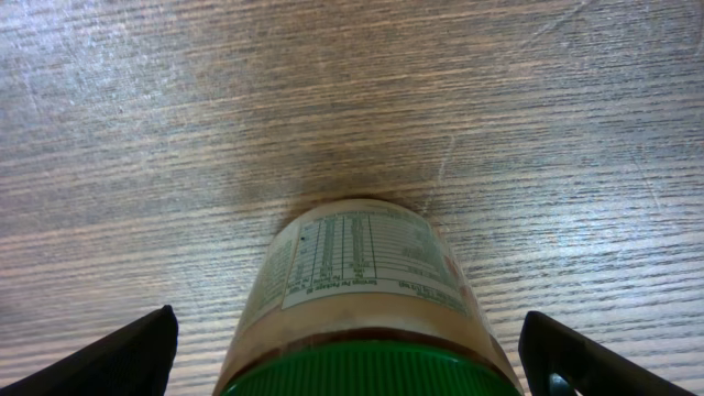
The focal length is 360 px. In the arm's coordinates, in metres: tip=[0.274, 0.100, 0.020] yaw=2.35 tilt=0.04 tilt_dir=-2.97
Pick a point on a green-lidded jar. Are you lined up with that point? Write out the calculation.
Green-lidded jar: pixel (363, 325)
Spot straight below the gripper: (346, 260)
Offset right in the picture ~ 0.003 m
Offset up in the picture ~ 0.020 m, after correcting for the viewing angle (in raw pixels, the point is below the landing spot)
Picture right, in the arm's axes = (cos(yaw), sin(yaw)) = (cos(2.35), sin(2.35)) = (-0.703, 0.711)
Picture up, in the arm's axes = (-sin(yaw), cos(yaw)) = (-0.711, -0.703)
Move = offset right * picture right + offset up * picture up = 0.003 * (-0.703, 0.711) + 0.020 * (-0.711, -0.703) = (-0.016, -0.012) m
New position = tip + move = (0.274, 0.100) + (-0.016, -0.012) = (0.258, 0.088) m
Length of the move = sqrt((-0.016)**2 + (-0.012)**2) = 0.02000 m
Lined up (within 0.02 m)? 0.02000 >= 0.02, so no
